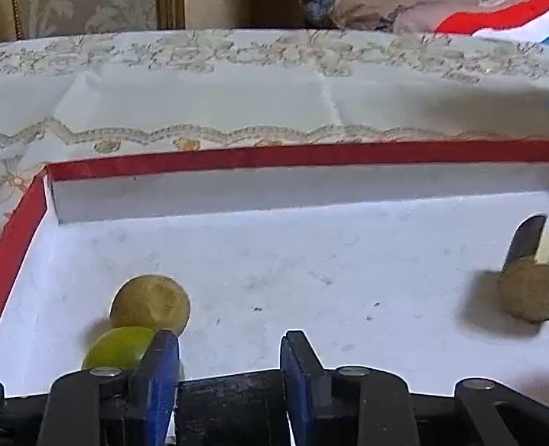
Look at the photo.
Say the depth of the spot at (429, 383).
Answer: ~0.208 m
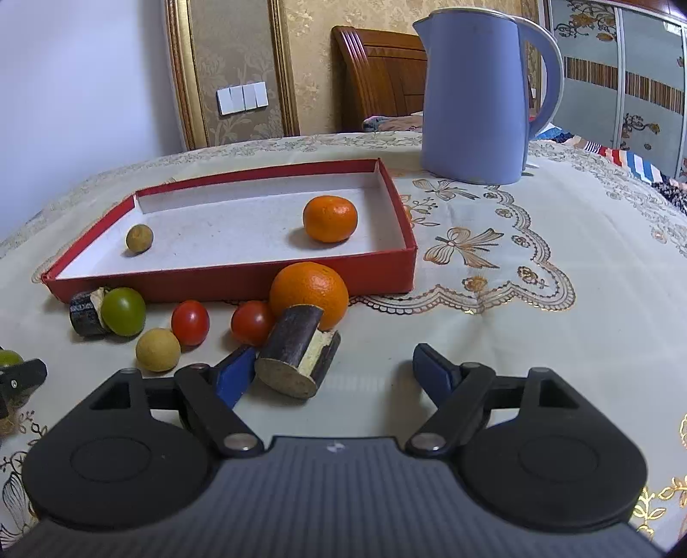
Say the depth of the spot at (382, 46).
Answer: ~1.104 m
